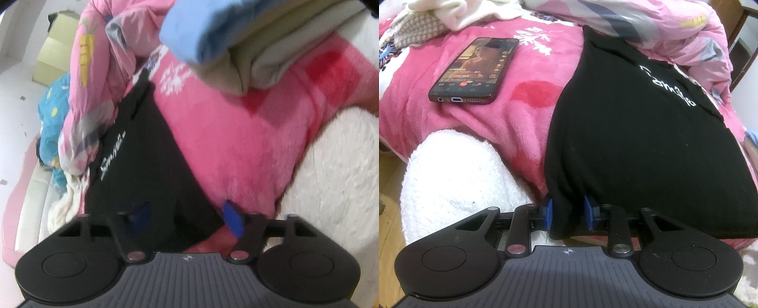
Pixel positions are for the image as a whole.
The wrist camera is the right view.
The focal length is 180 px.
distance from camera to pixel (495,49)? (in cm) Leave out the unit.
19.5
distance from camera to the plush pink fleece blanket at (478,123)? (in cm) Leave out the unit.
14.5
distance from camera to pixel (472,223)? (in cm) Leave out the unit.
8.1
distance from camera to pixel (507,155)? (in cm) Leave out the unit.
15.4
distance from camera to pixel (574,133)? (in cm) Leave out the unit.
15.5
distance from camera to pixel (667,107)? (in cm) Leave out the unit.
25.7
pixel (641,104) vs pixel (568,125), which is further away
pixel (641,104)
